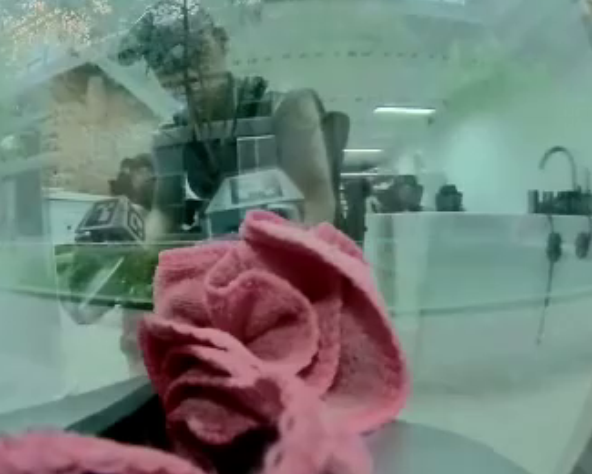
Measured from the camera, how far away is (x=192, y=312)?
3.46 inches

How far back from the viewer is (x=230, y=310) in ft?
0.290

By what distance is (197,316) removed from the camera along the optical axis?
0.288 feet

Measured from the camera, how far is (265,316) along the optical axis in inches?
3.60
